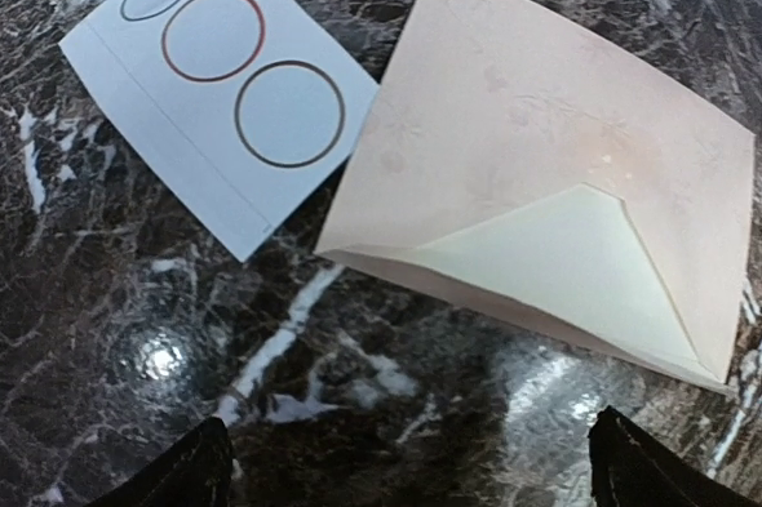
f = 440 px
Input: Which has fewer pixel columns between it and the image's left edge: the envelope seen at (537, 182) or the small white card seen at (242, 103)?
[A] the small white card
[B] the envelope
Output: A
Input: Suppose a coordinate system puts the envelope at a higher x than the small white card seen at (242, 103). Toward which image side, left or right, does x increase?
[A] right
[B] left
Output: A
